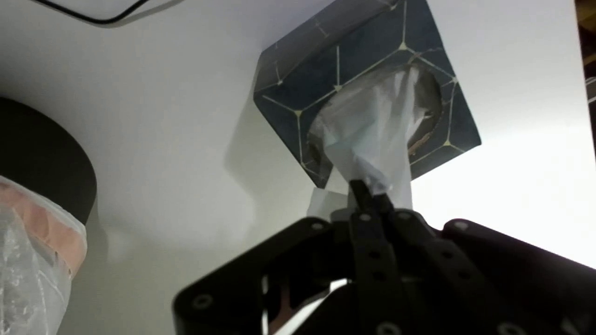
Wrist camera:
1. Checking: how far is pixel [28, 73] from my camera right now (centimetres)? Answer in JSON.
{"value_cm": 30.4}
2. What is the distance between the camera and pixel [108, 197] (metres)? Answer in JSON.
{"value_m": 0.378}
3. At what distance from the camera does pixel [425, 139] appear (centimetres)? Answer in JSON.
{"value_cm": 22.6}
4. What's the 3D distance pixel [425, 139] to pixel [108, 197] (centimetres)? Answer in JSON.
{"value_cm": 33.6}
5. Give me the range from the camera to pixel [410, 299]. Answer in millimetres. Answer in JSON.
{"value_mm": 88}
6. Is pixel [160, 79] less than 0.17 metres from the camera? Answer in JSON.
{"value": false}
